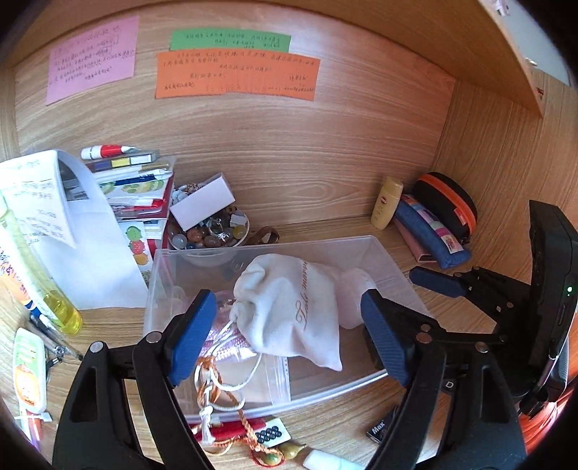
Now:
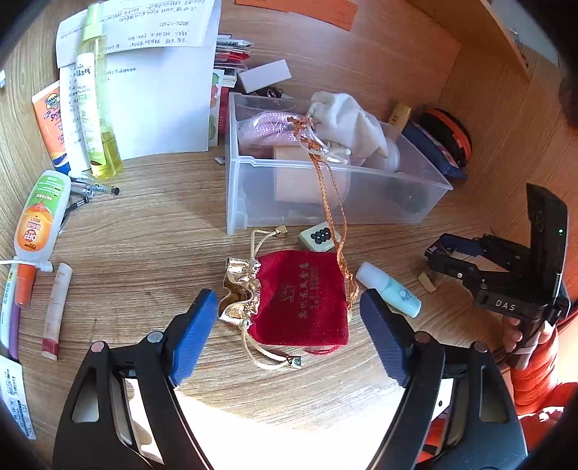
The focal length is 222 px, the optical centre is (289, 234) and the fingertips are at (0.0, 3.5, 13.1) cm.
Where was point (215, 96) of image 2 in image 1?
[144, 252]
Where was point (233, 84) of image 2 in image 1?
[160, 234]
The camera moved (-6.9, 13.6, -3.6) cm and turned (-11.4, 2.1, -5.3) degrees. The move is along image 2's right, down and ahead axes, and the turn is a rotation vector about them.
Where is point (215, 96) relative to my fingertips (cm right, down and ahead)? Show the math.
Same point in image 1: (144, 252)
Lens distortion: too large to triangulate
Depth by eye ≈ 22.7 cm
Right of the camera ≈ -9.1 cm
Down from the camera ≈ -17.1 cm
Offset = (right, down, depth) - fingertips = (-9.1, -17.1, 22.7) - (0.0, 3.5, 13.1) = (-9.1, -20.6, 9.6) cm
Between the fingers? no
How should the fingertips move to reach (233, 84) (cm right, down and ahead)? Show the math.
Same point in image 1: (160, 234)
Lens distortion: too large to triangulate
Depth by eye ≈ 22.5 cm
Right of the camera ≈ -7.0 cm
Down from the camera ≈ -18.7 cm
Offset = (right, down, depth) - fingertips = (-7.0, -18.7, 22.5) - (0.0, 3.5, 13.1) = (-7.0, -22.2, 9.4) cm
Between the fingers? no
